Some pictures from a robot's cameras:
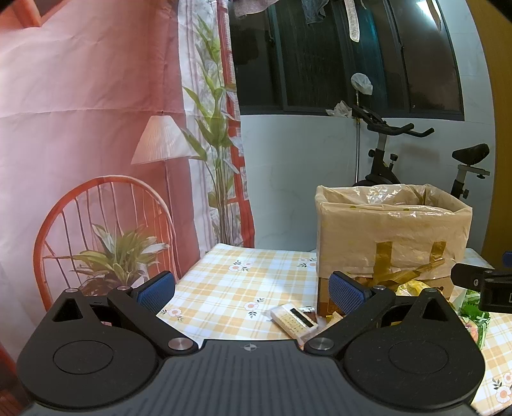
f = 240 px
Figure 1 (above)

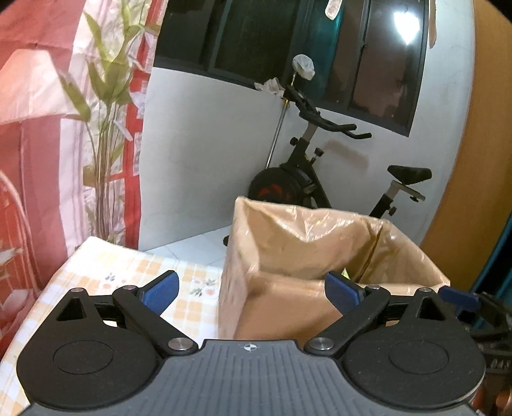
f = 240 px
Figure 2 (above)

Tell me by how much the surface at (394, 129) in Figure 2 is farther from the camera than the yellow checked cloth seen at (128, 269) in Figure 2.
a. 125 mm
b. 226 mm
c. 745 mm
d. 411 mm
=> c
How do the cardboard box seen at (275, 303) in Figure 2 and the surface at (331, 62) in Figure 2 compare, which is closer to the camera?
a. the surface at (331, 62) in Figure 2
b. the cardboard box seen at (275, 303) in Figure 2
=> b
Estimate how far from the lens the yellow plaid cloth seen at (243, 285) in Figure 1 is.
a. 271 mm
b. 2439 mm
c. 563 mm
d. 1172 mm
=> c
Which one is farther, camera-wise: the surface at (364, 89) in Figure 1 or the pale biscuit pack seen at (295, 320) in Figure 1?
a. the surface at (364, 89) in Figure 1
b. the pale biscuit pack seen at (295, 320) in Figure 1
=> a
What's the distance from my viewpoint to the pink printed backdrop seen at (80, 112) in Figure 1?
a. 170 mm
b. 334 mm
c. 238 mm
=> b
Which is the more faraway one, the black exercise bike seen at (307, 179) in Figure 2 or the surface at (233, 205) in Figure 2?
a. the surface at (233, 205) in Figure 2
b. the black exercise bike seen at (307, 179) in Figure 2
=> a
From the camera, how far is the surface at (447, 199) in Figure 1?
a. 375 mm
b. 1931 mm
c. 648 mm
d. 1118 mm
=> a
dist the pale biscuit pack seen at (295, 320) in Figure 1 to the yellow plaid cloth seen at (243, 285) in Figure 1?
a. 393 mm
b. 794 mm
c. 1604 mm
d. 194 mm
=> d
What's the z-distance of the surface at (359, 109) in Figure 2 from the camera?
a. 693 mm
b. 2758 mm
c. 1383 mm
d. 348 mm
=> c
